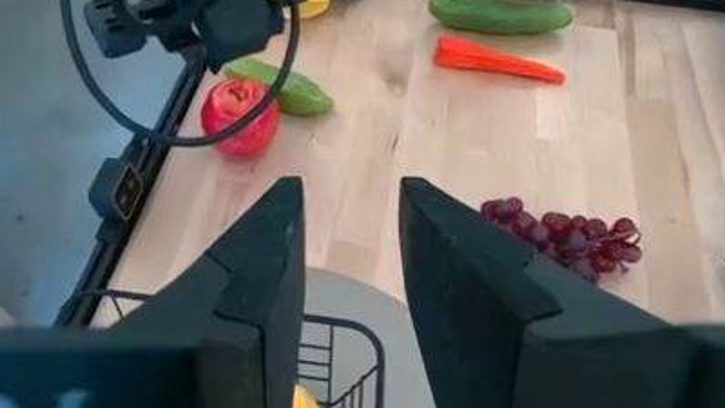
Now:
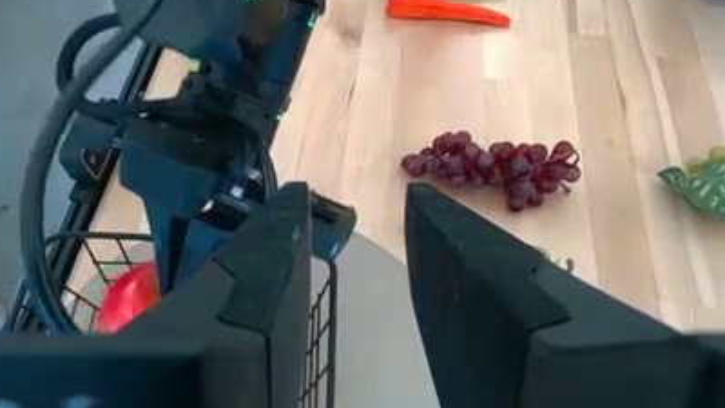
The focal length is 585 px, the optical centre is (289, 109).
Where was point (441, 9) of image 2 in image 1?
[492, 61]
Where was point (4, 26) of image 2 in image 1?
[35, 33]
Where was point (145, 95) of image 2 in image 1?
[180, 130]
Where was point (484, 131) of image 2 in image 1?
[536, 197]
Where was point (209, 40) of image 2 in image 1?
moved
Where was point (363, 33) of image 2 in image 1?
[409, 80]
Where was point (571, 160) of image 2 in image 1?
[632, 239]
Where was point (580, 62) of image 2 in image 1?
[640, 128]
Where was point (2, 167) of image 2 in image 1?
[24, 176]
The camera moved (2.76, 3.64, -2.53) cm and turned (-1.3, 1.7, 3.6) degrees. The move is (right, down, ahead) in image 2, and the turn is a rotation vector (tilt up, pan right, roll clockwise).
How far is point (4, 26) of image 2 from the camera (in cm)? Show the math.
Same point in image 1: (35, 33)
Lens distortion: small
With the camera's turn undone = (35, 33) rotated by (1.3, -1.7, -3.6) degrees = (9, 35)
Shift in y = 35 - 26 = 9 px, too small to triangulate
Depth by eye ≈ 200.5 cm
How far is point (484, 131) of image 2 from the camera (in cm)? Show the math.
Same point in image 1: (536, 197)
Lens distortion: small
With the camera's turn undone = (536, 197) rotated by (1.3, -1.7, -3.6) degrees = (520, 168)
Shift in y = 168 - 131 = 37 px
Pixels from centre = 168 - 109 = 59 px
Depth = (focal length × move down - pixels from centre × move ahead) / shift = (585 × 3.64 - 59 × (-2.53)) / 37 = (2129.4 - (-149.27)) / 37 = 2278.67 / 37 = 61.6 cm
